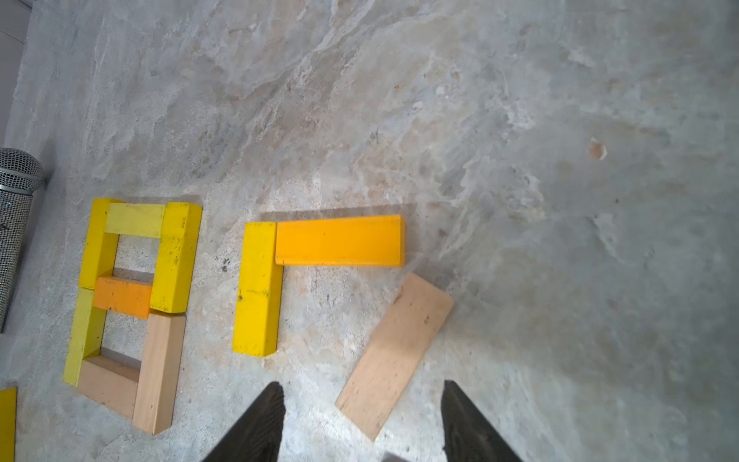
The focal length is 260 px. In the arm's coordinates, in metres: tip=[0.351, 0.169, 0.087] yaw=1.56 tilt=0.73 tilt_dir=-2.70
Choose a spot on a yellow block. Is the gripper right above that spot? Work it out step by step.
Yellow block: pixel (365, 241)
Where the gripper would land: (397, 357)
Gap right in the picture ≈ -0.020 m
Gap up in the picture ≈ 0.064 m
Picture right, in the arm's axes = (cos(yaw), sin(yaw)) = (cos(1.56), sin(1.56)) = (0.011, 1.000)
Picture up, in the arm's axes = (-sin(yaw), cos(yaw)) = (-1.000, 0.011)
Move = gap right * picture right + gap up * picture up = -0.020 * (0.011, 1.000) + 0.064 * (-1.000, 0.011) = (-0.064, -0.019) m
New position = tip + move = (0.351, 0.169) + (-0.064, -0.019) = (0.287, 0.150) m
Distance to move = sqrt((-0.064)^2 + (-0.019)^2) = 0.067 m
Lined up (within 0.02 m)? 0.067 >= 0.02, so no
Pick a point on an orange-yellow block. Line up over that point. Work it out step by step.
Orange-yellow block: pixel (124, 295)
Where the gripper would land: (397, 357)
Gap right in the picture ≈ -0.265 m
Gap up in the picture ≈ 0.030 m
Picture right, in the arm's axes = (cos(yaw), sin(yaw)) = (cos(1.56), sin(1.56)) = (0.011, 1.000)
Picture up, in the arm's axes = (-sin(yaw), cos(yaw)) = (-1.000, 0.011)
Move = gap right * picture right + gap up * picture up = -0.265 * (0.011, 1.000) + 0.030 * (-1.000, 0.011) = (-0.033, -0.265) m
New position = tip + move = (0.351, 0.169) + (-0.033, -0.265) = (0.318, -0.096) m
Distance to move = sqrt((-0.033)^2 + (-0.265)^2) = 0.267 m
Lined up before the move (within 0.02 m)? 0.267 >= 0.02, so no
